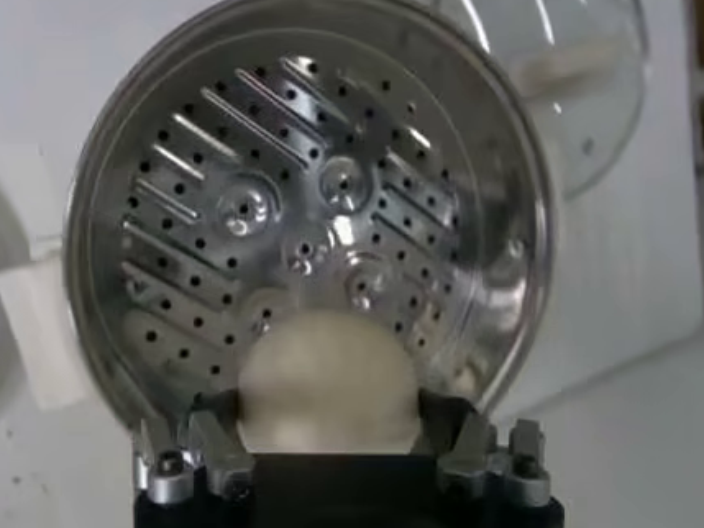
| farther target (point 663,59, point 501,251) | point 663,59 |
| point 133,284 camera distance (inches) | 14 |
| distance from camera to point 128,191 (inches) | 13 |
| point 151,66–point 283,79 distance (inches) | 4 |
| Euclidean distance point 626,350 to point 501,251 (inches) | 17 |
| point 151,66 z distance from camera (inches) | 10 |
| point 283,79/point 626,350 closer to camera | point 283,79 |
